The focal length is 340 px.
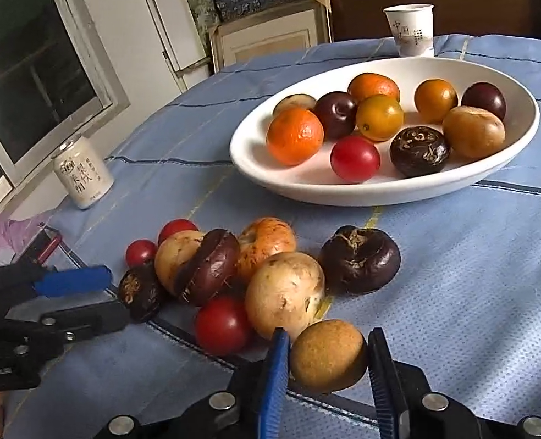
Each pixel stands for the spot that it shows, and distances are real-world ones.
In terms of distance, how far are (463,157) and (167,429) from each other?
0.23m

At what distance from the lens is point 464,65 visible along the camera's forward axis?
279mm

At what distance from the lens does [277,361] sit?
0.322ft

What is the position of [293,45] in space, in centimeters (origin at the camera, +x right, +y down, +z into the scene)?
(7.2, -75.2, 132.2)

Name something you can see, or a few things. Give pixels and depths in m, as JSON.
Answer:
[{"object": "white oval plate", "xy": [509, 156], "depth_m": 0.154}, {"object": "white can", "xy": [82, 173], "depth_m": 0.394}, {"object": "paper cup", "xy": [409, 29], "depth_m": 0.395}, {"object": "small tan round fruit", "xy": [328, 355], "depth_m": 0.105}]

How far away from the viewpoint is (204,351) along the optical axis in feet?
0.57

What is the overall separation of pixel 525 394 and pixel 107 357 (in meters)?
0.24

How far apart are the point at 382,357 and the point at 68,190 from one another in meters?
0.45

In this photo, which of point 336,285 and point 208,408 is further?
point 336,285

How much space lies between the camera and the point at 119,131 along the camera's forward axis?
137.6cm

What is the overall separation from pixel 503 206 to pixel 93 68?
1.61 m

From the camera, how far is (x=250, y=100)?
0.48m

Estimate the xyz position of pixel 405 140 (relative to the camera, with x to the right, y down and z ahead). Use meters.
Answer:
(0.086, -0.053, 0.204)

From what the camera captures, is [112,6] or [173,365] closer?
[173,365]

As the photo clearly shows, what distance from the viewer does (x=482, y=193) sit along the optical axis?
187 mm

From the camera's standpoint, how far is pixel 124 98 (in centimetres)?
137.6

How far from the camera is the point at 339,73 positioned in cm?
35.4

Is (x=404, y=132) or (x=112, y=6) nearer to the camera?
(x=404, y=132)
